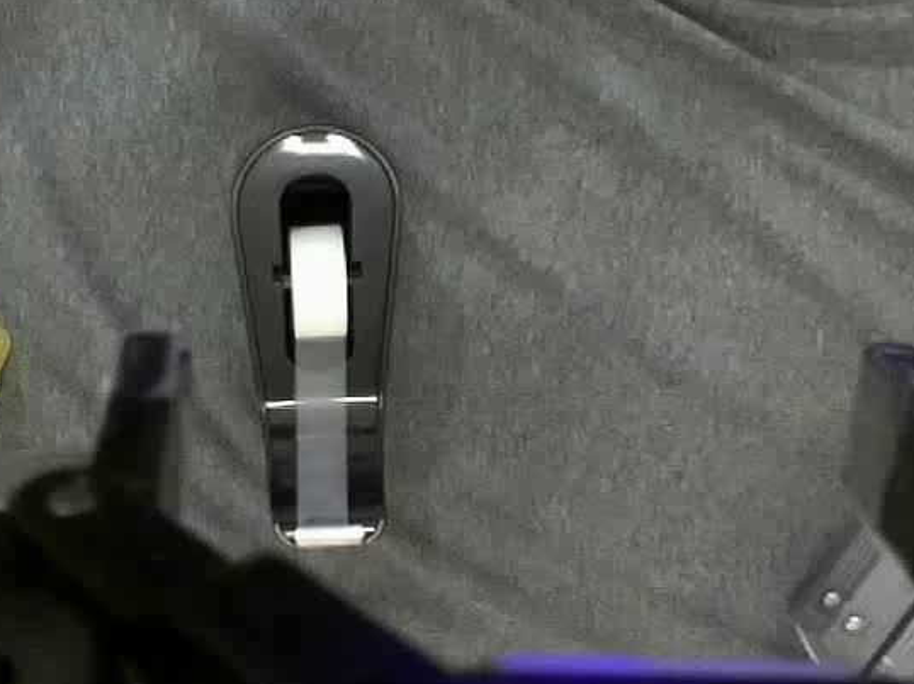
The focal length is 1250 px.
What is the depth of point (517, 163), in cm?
50.7
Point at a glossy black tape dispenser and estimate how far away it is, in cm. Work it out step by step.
Position in the image: (372, 335)
Edge pixels: (316, 126), (316, 549)
Size in the image = 549 - 126 = 423 px
True size ≈ 15.8 cm
Distance = focal length * true size / size in the image = 1250 * 15.8 / 423 = 46.7 cm
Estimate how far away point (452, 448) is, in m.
0.532
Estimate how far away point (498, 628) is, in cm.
55.0
